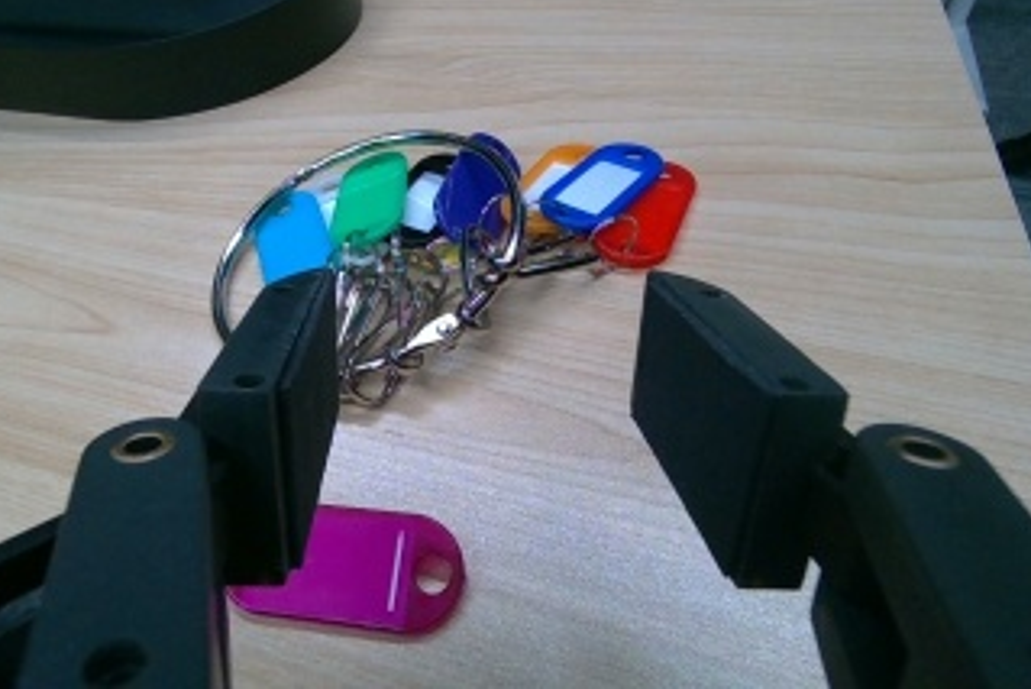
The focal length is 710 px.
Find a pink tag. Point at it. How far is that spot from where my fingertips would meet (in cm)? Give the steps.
Where the fingertips would meet: at (487, 341), depth ≈ 11.2 cm
Pink tag: at (379, 580), depth ≈ 13.0 cm
Forward = object depth - fingertip depth = 13.0 - 11.2 = 1.8 cm
Right of the fingertips ≈ -1.8 cm
Down from the fingertips ≈ 4.5 cm
Distance = √(forward² + right² + down²) = √(1.8² + (-1.8)² + 4.5²) = 5.2 cm
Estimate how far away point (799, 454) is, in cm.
7.3
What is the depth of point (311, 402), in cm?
8.6
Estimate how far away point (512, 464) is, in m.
0.150
